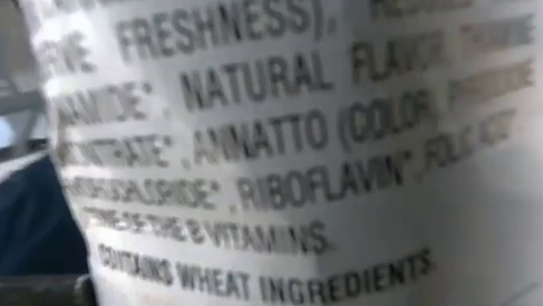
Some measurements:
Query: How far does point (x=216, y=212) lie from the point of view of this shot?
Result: Roughly 5.7cm
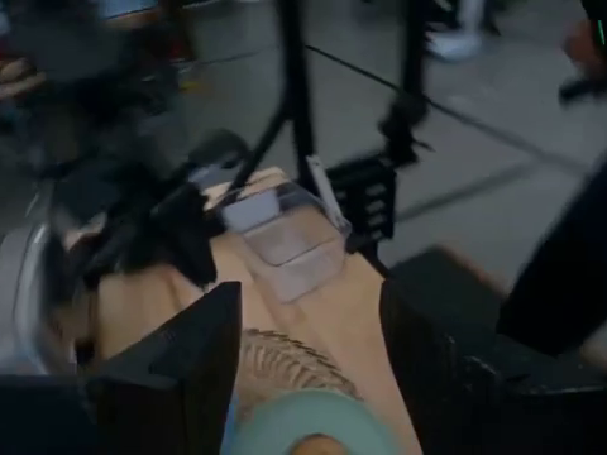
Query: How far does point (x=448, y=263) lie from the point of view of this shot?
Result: Roughly 194.8cm
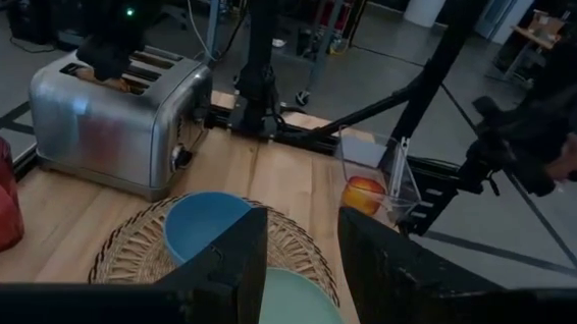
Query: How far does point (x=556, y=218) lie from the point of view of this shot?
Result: Roughly 277.0cm
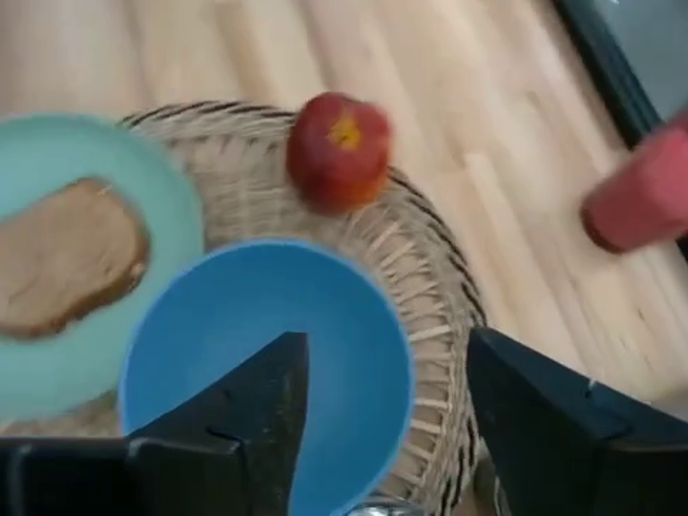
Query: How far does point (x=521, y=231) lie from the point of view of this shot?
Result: Roughly 37.7cm
